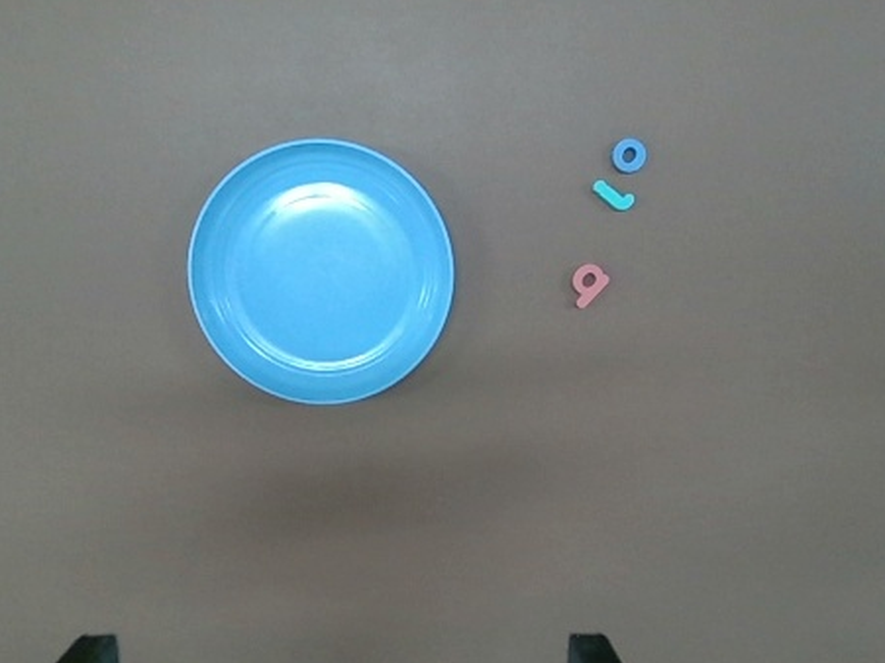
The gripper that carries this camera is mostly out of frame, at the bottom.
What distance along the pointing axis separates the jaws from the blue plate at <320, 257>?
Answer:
431 mm.
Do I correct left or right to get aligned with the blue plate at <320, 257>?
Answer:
Left.
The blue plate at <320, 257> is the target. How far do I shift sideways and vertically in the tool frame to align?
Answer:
Left: 47 mm and up: 106 mm.
